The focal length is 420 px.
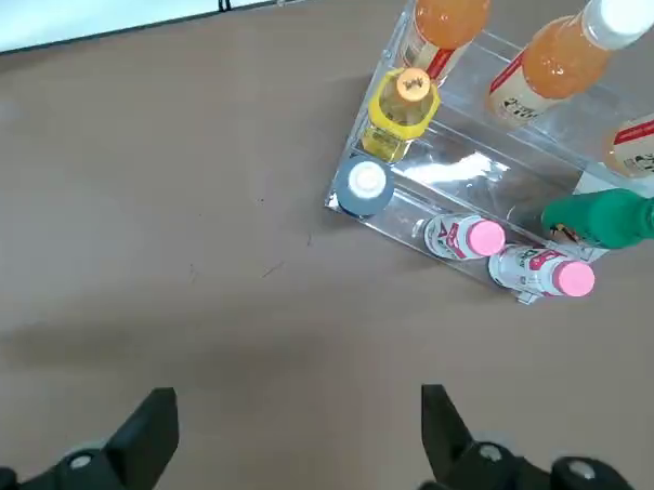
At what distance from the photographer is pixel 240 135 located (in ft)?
2.176

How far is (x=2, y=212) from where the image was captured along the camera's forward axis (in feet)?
2.235

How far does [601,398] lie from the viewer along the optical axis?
0.660 metres

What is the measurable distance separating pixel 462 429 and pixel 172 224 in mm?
636

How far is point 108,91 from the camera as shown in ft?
2.193

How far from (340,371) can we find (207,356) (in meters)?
0.217

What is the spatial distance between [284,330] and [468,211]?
335 mm

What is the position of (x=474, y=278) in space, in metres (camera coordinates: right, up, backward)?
(0.233, -0.053, -0.661)

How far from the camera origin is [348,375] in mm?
674

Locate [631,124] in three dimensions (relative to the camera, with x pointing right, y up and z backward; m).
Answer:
(0.311, 0.123, -0.423)

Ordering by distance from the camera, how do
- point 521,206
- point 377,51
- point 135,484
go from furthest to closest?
point 377,51 > point 521,206 > point 135,484

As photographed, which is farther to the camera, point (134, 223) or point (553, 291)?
point (134, 223)

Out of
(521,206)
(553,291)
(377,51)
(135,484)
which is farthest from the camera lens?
(377,51)

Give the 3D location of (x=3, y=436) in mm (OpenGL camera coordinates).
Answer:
(-539, -320, -697)

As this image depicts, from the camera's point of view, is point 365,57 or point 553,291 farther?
point 365,57

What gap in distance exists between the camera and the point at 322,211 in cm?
66.4

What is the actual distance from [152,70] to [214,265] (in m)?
0.328

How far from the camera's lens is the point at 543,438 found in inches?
26.20

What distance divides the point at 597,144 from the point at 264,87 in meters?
0.465

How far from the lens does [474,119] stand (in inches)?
18.14

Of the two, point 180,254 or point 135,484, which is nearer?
point 135,484

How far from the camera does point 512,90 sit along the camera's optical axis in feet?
1.265

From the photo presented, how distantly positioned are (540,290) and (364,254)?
10.15 inches
